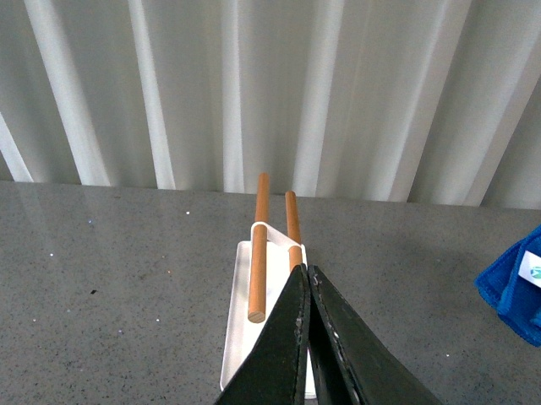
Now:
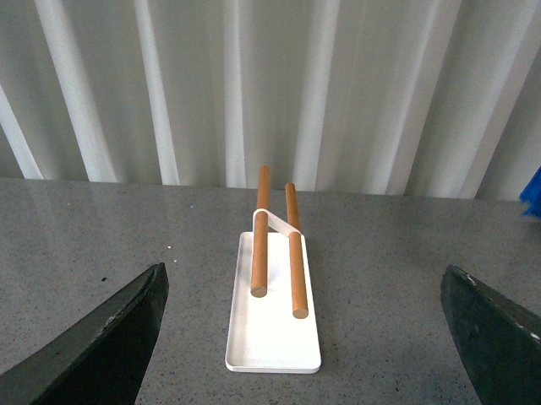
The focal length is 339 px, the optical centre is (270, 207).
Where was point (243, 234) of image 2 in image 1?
[240, 243]
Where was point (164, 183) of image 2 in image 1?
[159, 187]
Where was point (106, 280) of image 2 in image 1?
[95, 293]
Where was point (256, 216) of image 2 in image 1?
[254, 230]
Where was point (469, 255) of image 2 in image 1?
[476, 267]
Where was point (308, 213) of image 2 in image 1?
[309, 221]
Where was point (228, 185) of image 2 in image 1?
[226, 189]
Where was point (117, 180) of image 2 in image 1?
[110, 183]
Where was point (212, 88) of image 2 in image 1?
[210, 89]
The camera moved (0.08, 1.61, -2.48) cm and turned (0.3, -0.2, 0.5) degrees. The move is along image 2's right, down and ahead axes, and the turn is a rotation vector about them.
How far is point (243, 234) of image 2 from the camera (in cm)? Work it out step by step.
In image 1: (240, 243)
Lens distortion: small
Without the rotation = (240, 243) rotated by (-0.3, 0.2, -0.5) degrees = (241, 245)
Parallax in y = 245 - 234 = 11 px
Pixels from centre = 245 - 207 = 38 px
Depth = (focal length * move down - pixels from centre * move ahead) / parallax = (339 * 1.61 - 38 * (-2.48)) / 11 = (545.79 - (-94.24)) / 11 = 640.03 / 11 = 58.2 cm
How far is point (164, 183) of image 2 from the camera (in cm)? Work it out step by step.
In image 1: (159, 187)
Lens distortion: small
Without the rotation = (159, 187) rotated by (-0.3, 0.2, -0.5) degrees = (160, 190)
Parallax in y = 190 - 183 = 7 px, too small to triangulate
Estimated depth ~ 73.9 cm
